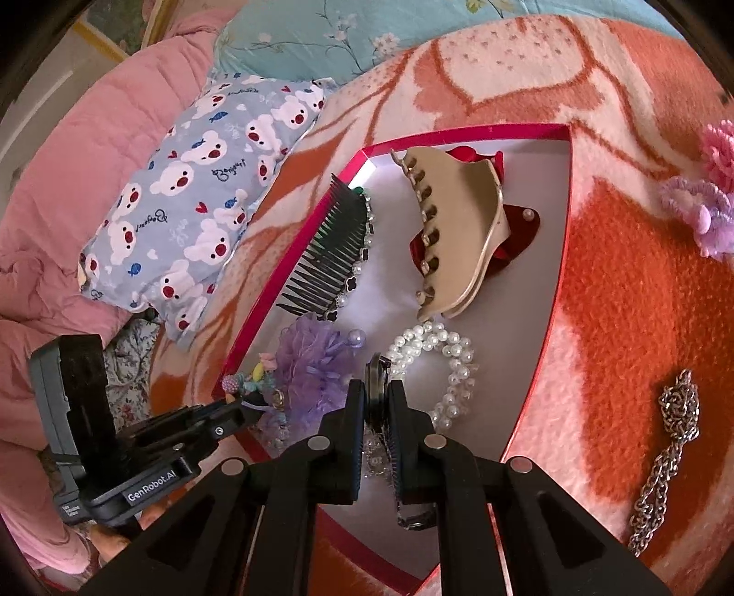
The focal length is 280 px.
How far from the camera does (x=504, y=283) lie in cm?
14.2

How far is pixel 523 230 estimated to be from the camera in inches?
5.74

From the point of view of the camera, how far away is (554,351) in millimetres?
116

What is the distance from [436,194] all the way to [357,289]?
0.299ft

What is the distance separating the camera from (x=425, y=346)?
14.2 centimetres

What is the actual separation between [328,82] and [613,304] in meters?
0.580

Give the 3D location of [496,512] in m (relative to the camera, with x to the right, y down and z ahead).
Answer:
(0.036, 0.058, 0.062)

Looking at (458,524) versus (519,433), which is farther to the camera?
(519,433)

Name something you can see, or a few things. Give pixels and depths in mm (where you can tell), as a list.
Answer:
- wristwatch (377, 390): 116 mm
- pearl bracelet (447, 362)

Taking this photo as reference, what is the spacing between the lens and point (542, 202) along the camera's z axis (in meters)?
0.147

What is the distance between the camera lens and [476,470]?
2.59 inches

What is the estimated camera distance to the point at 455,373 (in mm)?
123

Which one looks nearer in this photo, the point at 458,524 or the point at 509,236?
the point at 458,524

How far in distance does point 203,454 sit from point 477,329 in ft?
0.539

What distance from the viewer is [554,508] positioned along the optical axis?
49 millimetres

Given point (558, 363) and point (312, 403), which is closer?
point (558, 363)

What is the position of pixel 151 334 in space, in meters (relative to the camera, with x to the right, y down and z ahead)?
(-0.515, 0.047, 0.510)

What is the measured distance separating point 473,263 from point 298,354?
0.359 ft
